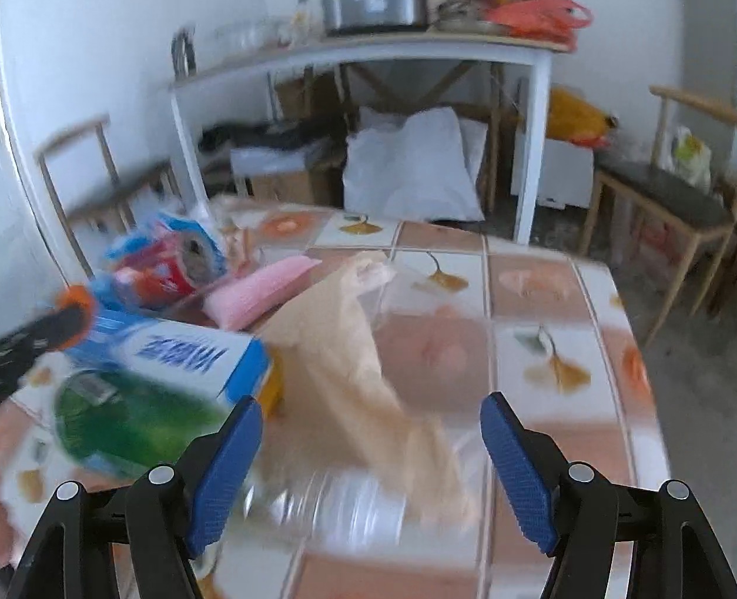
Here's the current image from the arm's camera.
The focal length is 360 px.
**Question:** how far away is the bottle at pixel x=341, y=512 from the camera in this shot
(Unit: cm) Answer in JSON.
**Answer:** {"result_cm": 14.6}

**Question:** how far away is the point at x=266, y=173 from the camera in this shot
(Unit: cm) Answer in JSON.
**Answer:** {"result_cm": 129.6}

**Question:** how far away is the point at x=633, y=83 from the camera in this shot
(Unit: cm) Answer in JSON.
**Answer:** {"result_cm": 135.1}

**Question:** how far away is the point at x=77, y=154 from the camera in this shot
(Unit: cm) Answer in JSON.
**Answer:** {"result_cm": 107.3}

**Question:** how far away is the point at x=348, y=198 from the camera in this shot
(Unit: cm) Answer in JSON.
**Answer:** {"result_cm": 136.1}

